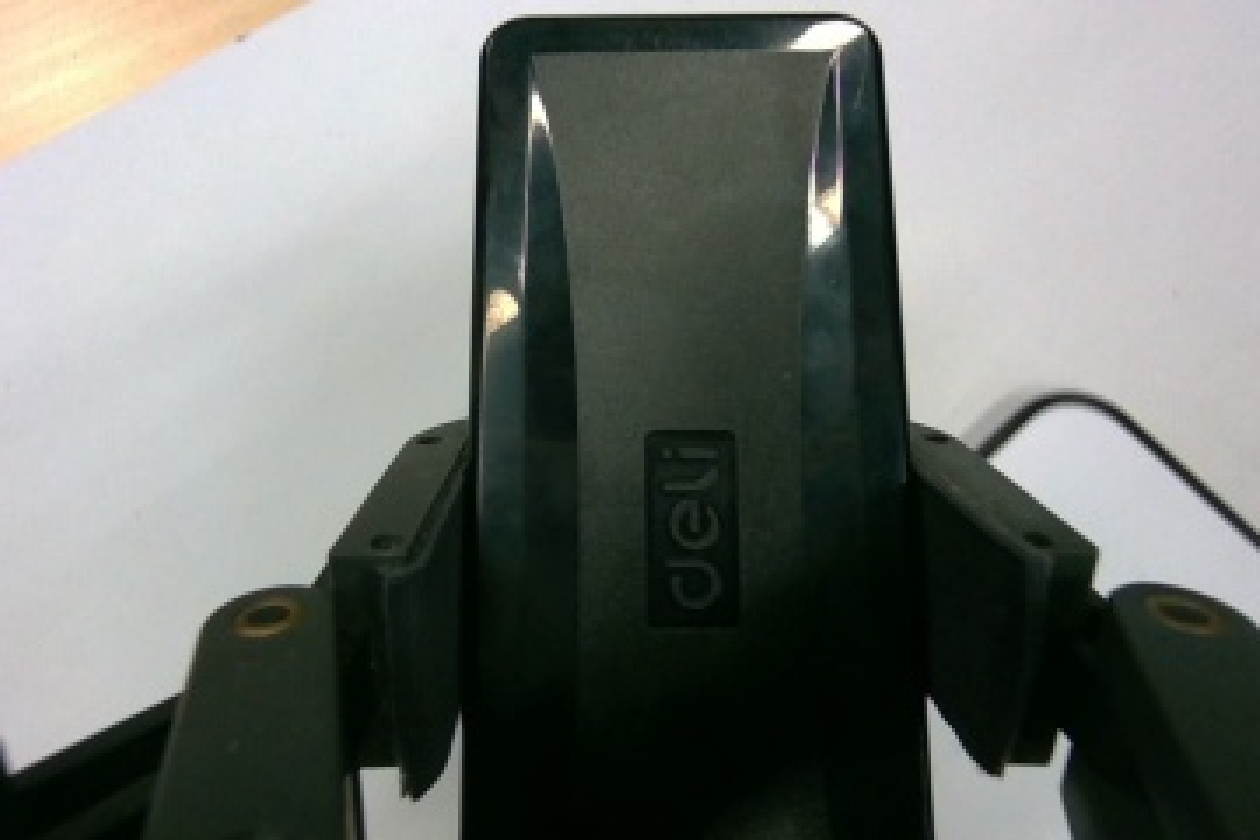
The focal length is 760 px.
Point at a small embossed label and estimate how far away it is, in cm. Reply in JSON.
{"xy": [687, 456], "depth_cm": 7.7}
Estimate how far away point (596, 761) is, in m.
0.073
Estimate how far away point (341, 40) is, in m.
0.227
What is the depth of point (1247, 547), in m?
0.180
